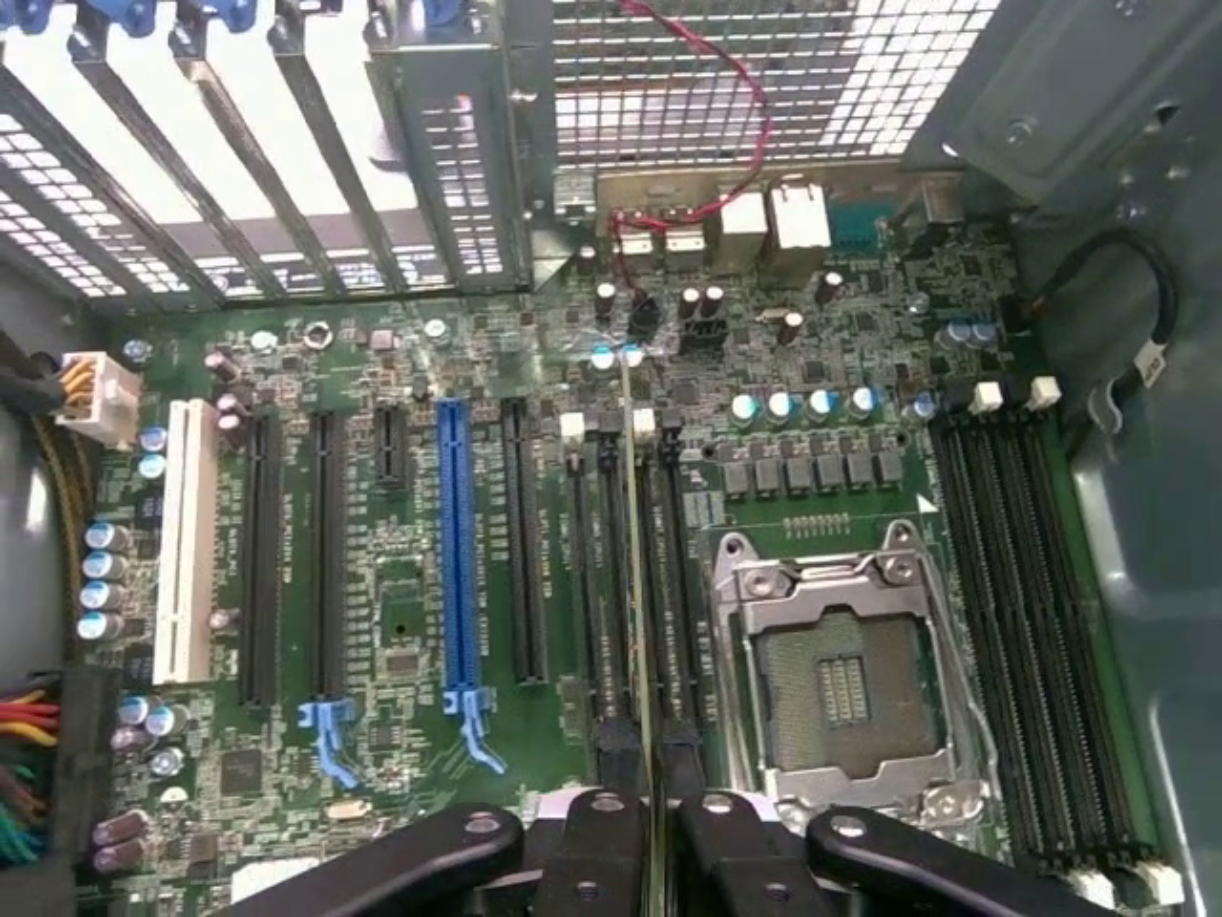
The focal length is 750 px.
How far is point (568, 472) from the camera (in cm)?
24.1
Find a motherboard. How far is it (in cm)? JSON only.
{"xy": [680, 533], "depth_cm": 23.9}
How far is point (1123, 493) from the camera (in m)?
0.238
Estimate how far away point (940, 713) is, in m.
0.230
